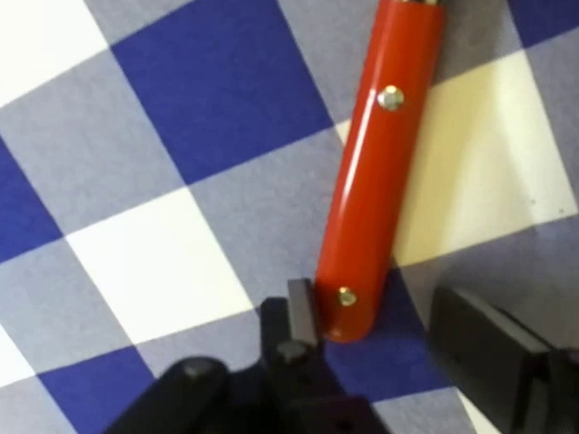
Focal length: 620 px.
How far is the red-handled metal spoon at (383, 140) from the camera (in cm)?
14.2
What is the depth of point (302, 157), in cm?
16.2
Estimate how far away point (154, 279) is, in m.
0.192
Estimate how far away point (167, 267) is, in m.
0.188
